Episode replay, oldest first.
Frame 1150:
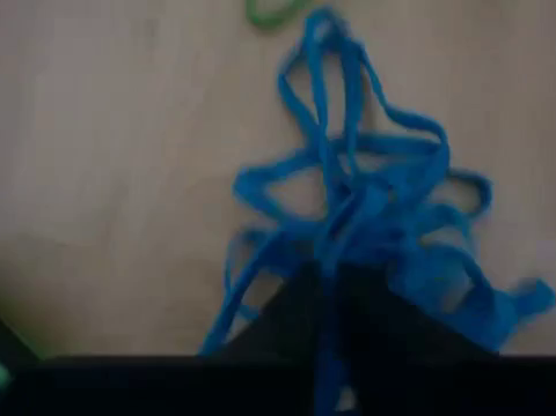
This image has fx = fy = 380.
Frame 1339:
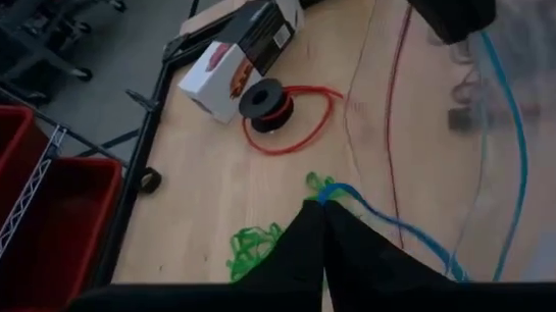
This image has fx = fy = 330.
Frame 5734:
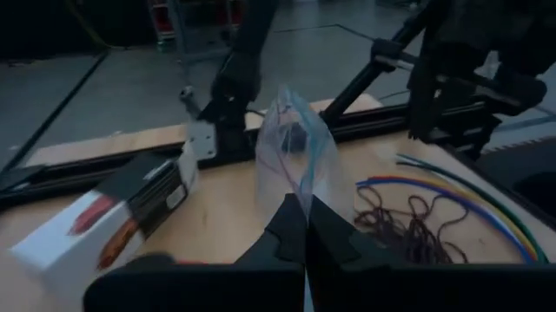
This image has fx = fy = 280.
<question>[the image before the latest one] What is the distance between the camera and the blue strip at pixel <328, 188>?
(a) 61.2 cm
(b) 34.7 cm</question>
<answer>(b) 34.7 cm</answer>
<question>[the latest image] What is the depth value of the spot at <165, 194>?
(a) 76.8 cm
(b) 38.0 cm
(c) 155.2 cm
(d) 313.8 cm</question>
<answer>(b) 38.0 cm</answer>
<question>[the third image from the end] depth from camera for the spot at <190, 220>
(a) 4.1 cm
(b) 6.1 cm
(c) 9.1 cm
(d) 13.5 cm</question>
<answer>(d) 13.5 cm</answer>
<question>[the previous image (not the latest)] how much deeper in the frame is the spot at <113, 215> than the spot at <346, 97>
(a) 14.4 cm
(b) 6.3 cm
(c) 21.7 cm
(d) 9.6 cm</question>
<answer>(d) 9.6 cm</answer>
